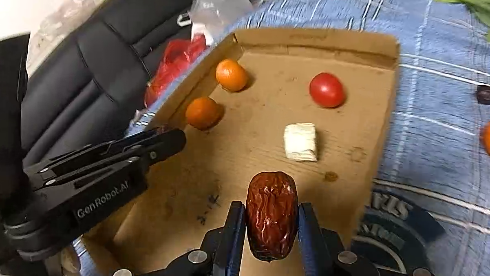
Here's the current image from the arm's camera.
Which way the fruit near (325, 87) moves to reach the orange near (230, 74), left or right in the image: left.
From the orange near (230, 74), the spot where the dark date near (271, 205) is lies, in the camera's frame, 4.0 cm to the right, 9.8 cm down and 13.9 cm back.
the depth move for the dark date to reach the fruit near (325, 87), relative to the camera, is farther
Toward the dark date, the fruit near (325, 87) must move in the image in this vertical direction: down.
